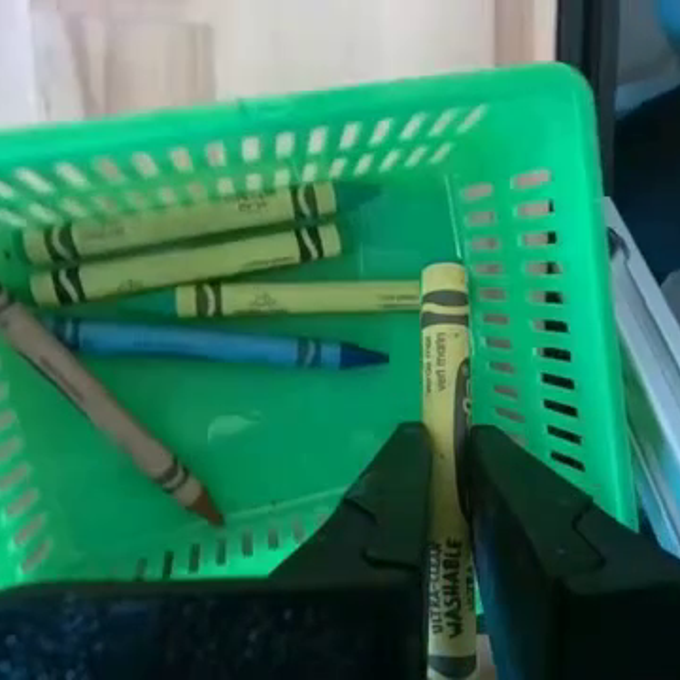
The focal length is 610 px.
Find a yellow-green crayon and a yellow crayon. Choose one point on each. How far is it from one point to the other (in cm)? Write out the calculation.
Yellow-green crayon: at (138, 272), depth ~ 15.4 cm
Yellow crayon: at (76, 242), depth ~ 14.9 cm
Gap in the image plane ~ 1.5 cm
Depth gap = 15.4 - 14.9 = 0.5 cm
Distance = sqrt(gap in the image plane**2 + depth gap**2) = sqrt(1.5**2 + 0.5**2) = 1.6 cm
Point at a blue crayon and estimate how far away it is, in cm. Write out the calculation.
Location: (106, 339)
Edge pixels: (54, 334), (385, 361)
Span in the image = sqrt((385 - 54)**2 + (361 - 334)**2) = 332 px
Actual span ~ 8.5 cm
Distance from the camera = focal length * actual span / span in the image = 610 * 8.5 / 332 = 15.6 cm
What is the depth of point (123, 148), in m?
0.107
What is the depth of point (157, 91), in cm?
15.9
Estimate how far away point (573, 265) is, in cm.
13.5
